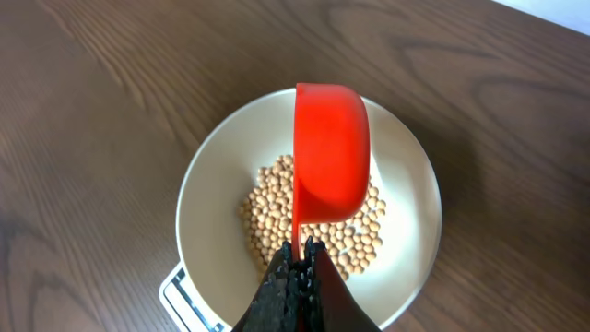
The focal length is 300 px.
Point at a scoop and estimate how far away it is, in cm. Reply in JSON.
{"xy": [330, 138], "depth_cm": 9.7}
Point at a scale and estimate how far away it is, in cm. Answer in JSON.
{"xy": [191, 314], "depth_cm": 26.2}
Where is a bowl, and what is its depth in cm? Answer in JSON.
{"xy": [251, 138], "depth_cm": 24.2}
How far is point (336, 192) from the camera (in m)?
0.096
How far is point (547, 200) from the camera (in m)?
0.248
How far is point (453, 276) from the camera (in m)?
0.243
